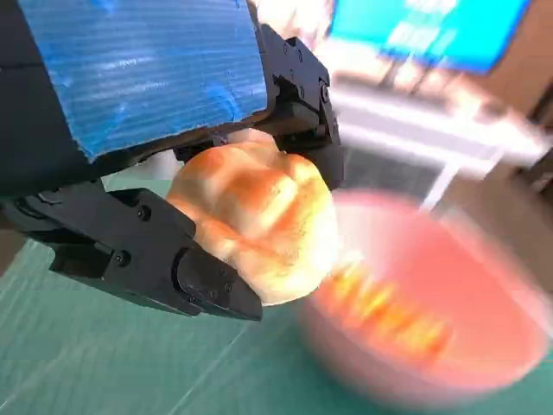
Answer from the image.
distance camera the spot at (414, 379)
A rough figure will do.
approximately 21 cm
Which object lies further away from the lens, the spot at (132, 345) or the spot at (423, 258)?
the spot at (423, 258)
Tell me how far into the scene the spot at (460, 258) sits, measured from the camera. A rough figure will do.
approximately 31 cm
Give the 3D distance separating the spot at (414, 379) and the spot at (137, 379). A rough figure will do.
approximately 19 cm
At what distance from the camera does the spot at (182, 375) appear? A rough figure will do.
approximately 25 cm
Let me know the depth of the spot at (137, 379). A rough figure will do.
approximately 24 cm
